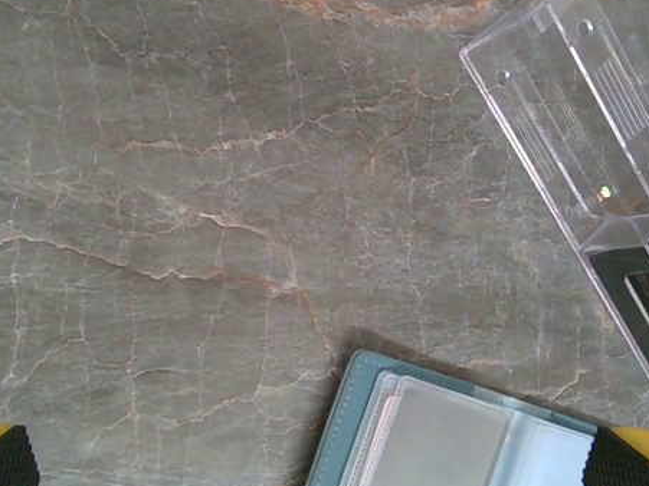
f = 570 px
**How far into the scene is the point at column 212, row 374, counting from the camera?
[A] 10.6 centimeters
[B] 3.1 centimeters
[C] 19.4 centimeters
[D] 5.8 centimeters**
[C] 19.4 centimeters

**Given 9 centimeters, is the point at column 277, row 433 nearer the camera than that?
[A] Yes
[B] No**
[B] No

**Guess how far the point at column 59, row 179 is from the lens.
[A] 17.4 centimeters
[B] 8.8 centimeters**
[A] 17.4 centimeters

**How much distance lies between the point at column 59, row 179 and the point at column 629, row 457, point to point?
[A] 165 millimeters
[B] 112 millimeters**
[A] 165 millimeters

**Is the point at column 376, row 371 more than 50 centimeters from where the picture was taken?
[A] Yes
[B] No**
[B] No

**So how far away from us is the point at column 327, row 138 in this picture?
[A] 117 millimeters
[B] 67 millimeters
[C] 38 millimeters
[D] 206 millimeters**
[D] 206 millimeters

